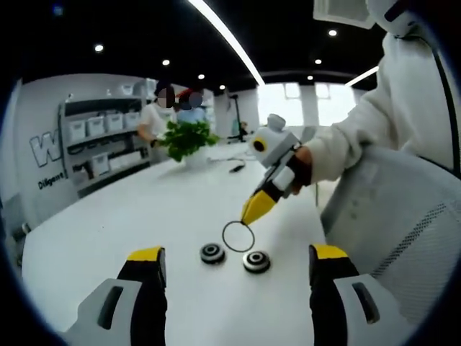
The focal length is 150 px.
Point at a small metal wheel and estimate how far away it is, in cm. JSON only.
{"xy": [212, 252], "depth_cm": 23.2}
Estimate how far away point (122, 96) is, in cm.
161.1
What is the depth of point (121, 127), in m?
1.72
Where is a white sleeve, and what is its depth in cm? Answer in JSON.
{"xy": [335, 148], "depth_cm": 24.7}
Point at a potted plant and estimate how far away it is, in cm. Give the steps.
Pixel: (186, 140)
Edge pixels: (179, 161), (197, 122)
Span in pixels = sqrt((197 - 179)^2 + (161 - 122)^2) = 43 px
True span: about 24.7 cm
Depth = focal length * true span / span in pixels = 150 * 24.7 / 43 = 86.2 cm
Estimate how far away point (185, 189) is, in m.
0.59
